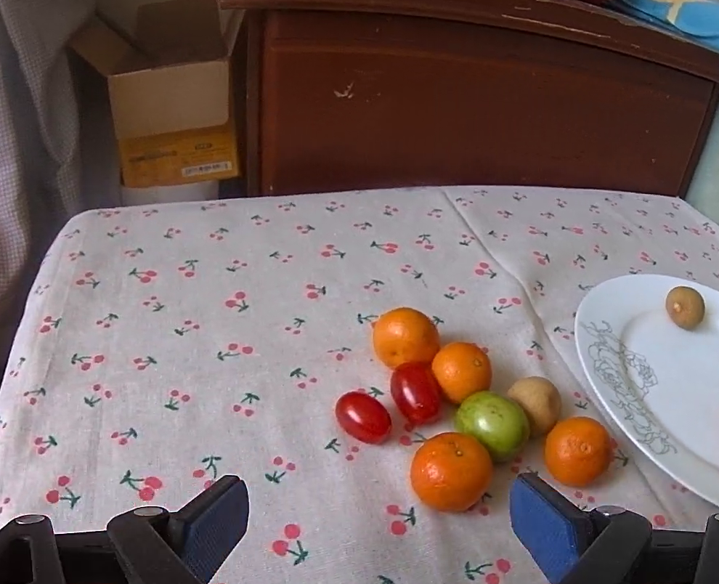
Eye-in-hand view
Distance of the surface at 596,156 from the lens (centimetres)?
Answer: 47.0 cm
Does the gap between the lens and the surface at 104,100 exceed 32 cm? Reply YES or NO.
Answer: YES
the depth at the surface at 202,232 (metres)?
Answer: 0.357 m
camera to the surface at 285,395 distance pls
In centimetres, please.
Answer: 24.9 cm
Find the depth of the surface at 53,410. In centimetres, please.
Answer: 22.5 cm
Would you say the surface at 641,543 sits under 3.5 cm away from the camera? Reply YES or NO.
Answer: NO
